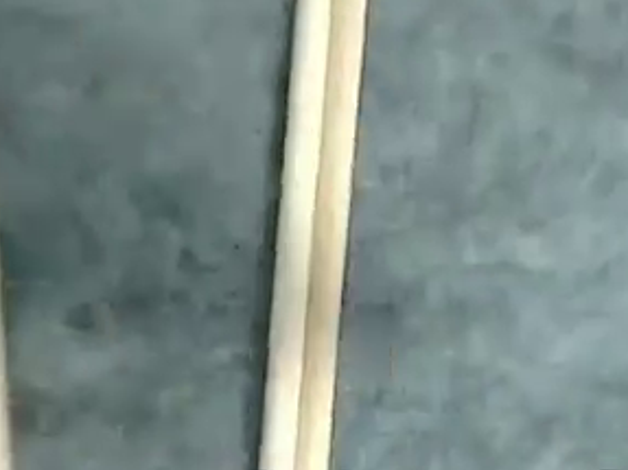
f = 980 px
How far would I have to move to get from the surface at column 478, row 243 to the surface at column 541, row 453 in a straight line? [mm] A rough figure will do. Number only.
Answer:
37
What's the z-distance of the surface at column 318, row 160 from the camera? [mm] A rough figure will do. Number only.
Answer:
163
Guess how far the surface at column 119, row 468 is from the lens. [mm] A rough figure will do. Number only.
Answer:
162
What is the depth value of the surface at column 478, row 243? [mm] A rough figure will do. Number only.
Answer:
163
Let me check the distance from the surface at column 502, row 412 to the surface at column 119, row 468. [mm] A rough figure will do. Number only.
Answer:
64
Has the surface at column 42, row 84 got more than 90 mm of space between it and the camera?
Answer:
Yes
